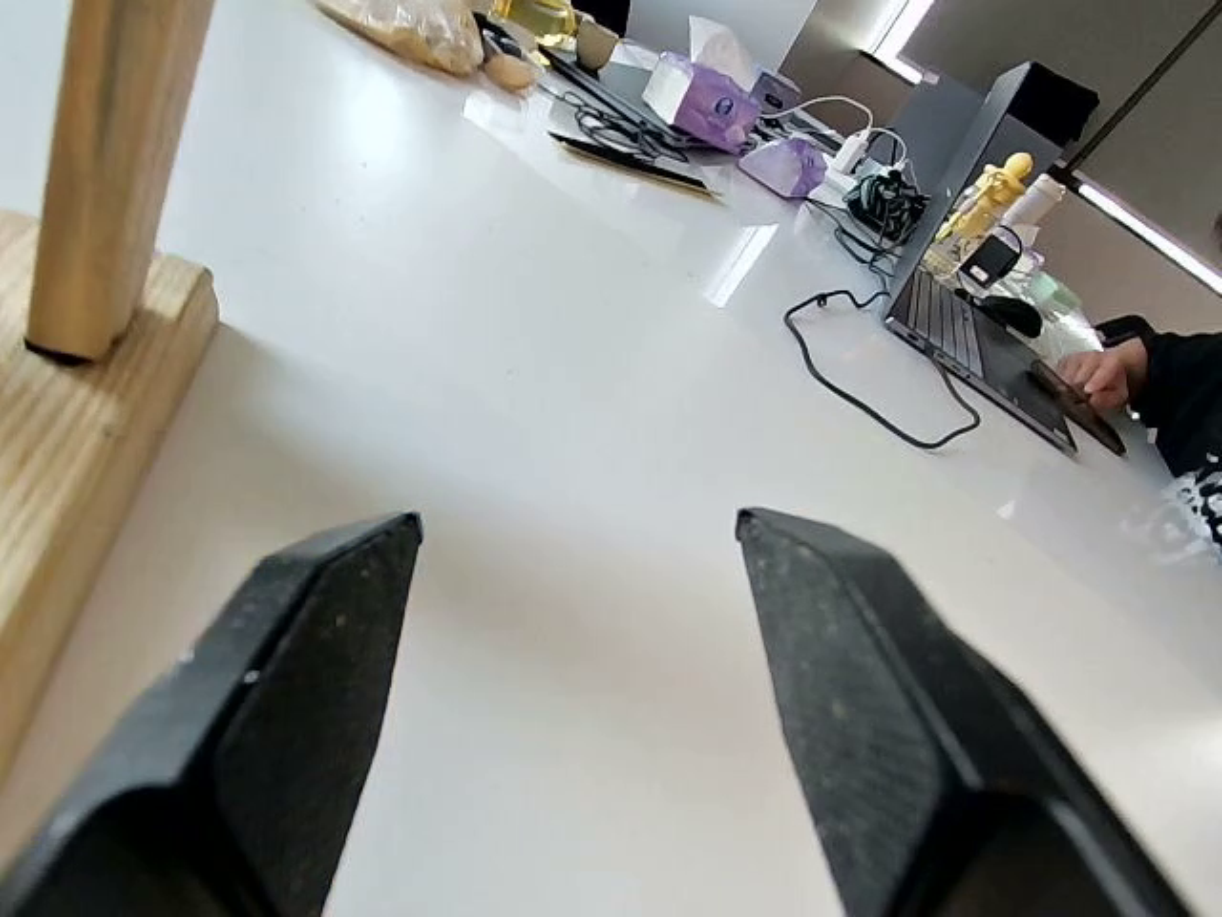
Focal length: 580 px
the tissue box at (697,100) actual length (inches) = 5.3
